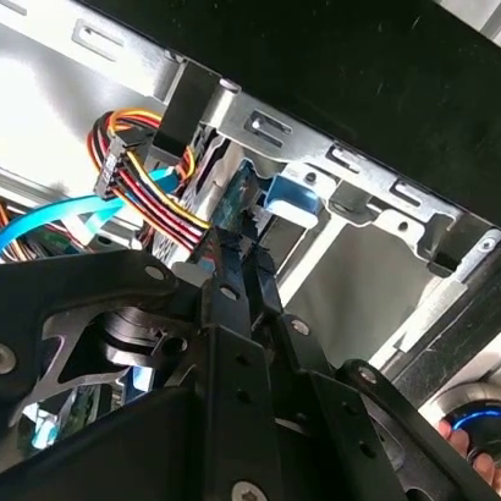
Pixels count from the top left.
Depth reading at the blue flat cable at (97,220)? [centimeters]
24.8 cm
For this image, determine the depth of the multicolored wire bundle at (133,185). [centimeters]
15.2 cm
